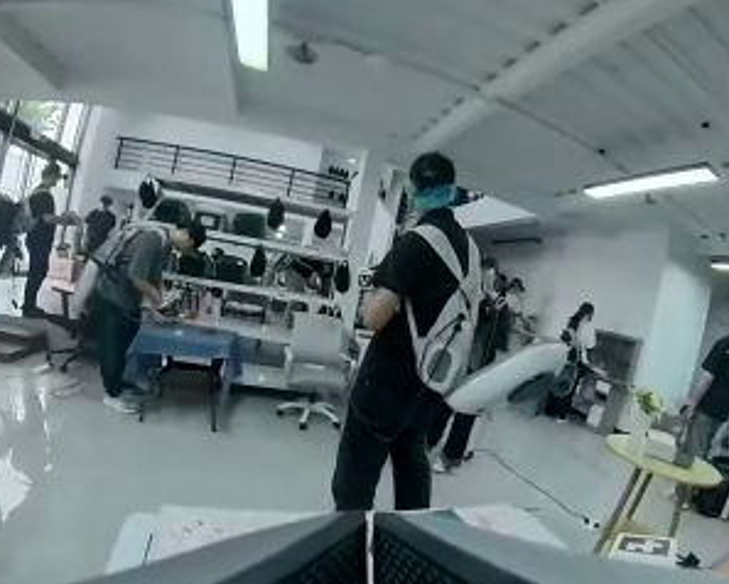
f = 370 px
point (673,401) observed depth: 13 ft
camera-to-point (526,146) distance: 11 ft
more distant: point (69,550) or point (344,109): point (344,109)
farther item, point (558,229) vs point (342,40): point (558,229)
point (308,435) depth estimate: 9 ft
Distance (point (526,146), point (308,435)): 11 ft
